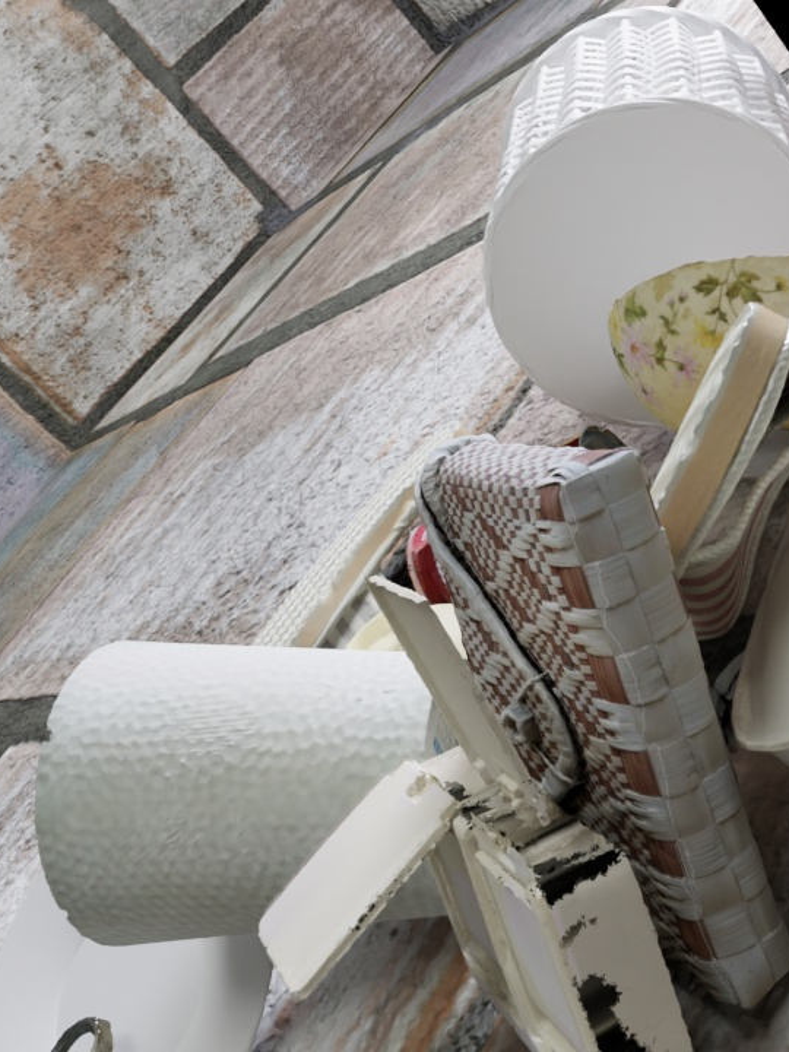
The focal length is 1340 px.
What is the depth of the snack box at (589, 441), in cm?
71.3
